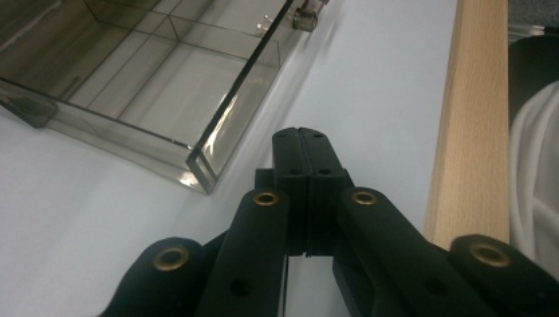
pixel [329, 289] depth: 10 cm.
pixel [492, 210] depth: 13 cm.
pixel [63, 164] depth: 14 cm.
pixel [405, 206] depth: 12 cm.
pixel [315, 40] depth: 17 cm.
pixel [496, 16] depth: 19 cm.
